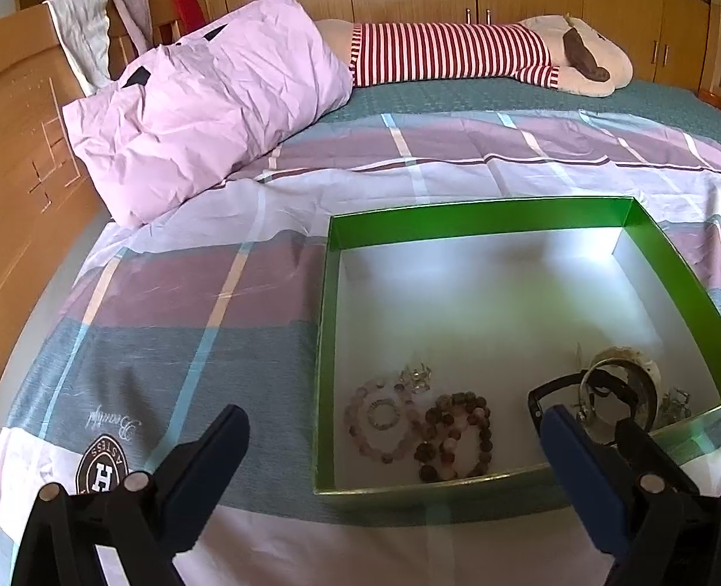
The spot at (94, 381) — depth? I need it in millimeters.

Approximately 291 millimeters

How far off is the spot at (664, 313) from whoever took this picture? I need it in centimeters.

Approximately 22.2 centimeters

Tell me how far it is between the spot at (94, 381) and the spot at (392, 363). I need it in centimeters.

Approximately 30.7 centimeters

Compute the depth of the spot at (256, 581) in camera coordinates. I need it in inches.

Approximately 6.6 inches

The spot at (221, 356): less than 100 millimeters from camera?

No

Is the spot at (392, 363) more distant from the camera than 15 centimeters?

Yes

